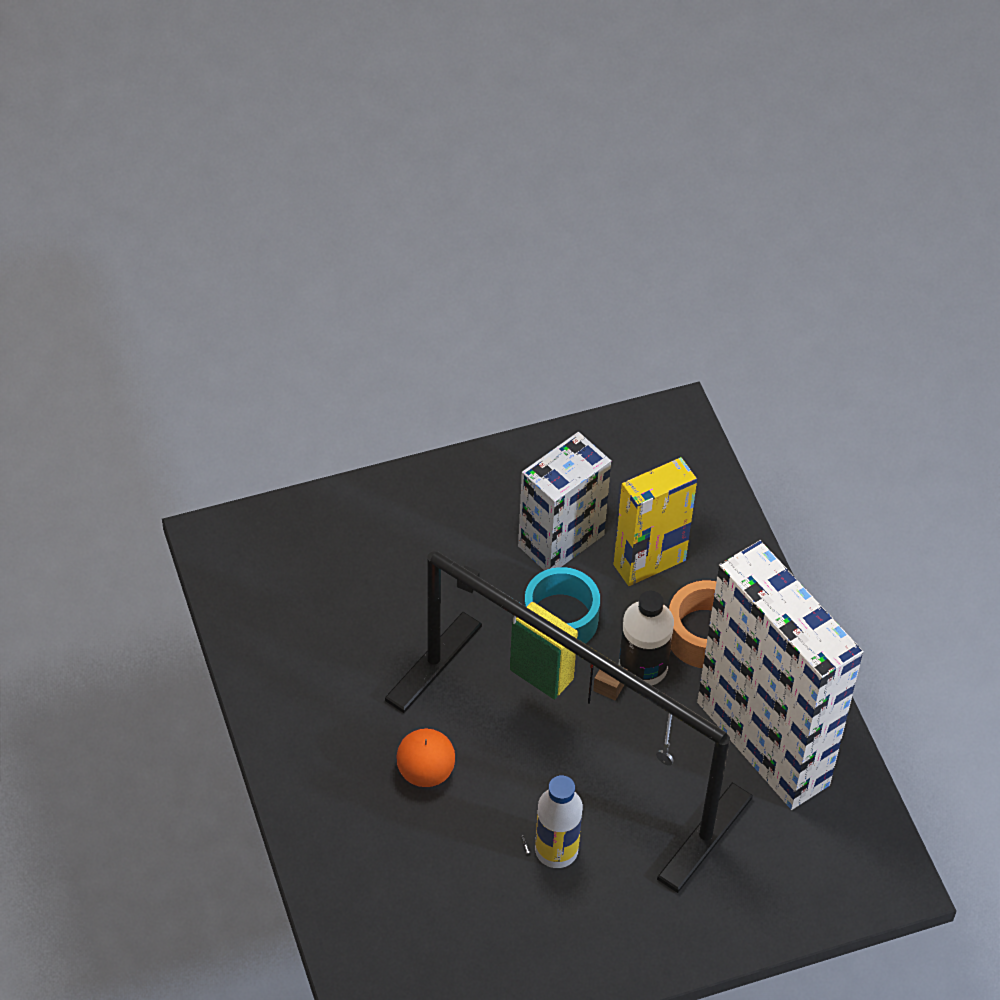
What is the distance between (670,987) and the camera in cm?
302.6

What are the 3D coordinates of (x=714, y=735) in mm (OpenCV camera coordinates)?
(241, 264, 2945)

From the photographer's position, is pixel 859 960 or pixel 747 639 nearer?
pixel 747 639

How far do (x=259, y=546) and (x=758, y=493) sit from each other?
1207mm

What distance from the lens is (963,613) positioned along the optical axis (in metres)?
4.20

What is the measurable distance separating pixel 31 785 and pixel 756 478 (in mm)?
1282

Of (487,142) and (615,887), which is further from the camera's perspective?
(487,142)

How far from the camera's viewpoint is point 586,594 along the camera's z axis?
10.864ft

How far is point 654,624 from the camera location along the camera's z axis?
3173 millimetres

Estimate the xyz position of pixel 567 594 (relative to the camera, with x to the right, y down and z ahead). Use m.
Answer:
(0.086, 0.120, 3.340)

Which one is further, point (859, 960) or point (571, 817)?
point (859, 960)

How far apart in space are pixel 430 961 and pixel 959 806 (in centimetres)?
123.3

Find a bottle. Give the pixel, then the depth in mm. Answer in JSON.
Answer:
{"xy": [647, 638], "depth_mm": 3180}

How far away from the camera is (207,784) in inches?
156.85

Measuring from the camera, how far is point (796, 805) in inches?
124.57

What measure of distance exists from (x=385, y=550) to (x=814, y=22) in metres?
2.02

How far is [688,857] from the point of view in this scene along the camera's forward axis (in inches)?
122.50

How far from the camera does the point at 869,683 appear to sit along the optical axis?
13.507ft
